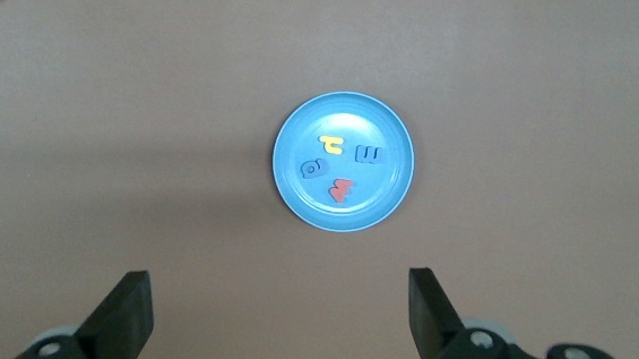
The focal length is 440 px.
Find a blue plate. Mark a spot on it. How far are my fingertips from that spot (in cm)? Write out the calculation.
Where the fingertips would meet: pixel (281, 275), depth ~ 16.4 cm
Blue plate: pixel (344, 148), depth ~ 62.6 cm
Forward = object depth - fingertip depth = 62.6 - 16.4 = 46.2 cm
Right of the fingertips ~ 6.0 cm
Down from the fingertips ~ -1.3 cm
Distance = sqrt(forward**2 + right**2 + down**2) = sqrt(46.2**2 + 6.0**2 + (-1.3)**2) = 46.6 cm
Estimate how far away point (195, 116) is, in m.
0.62
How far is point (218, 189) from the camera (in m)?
0.63
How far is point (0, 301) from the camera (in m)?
0.63
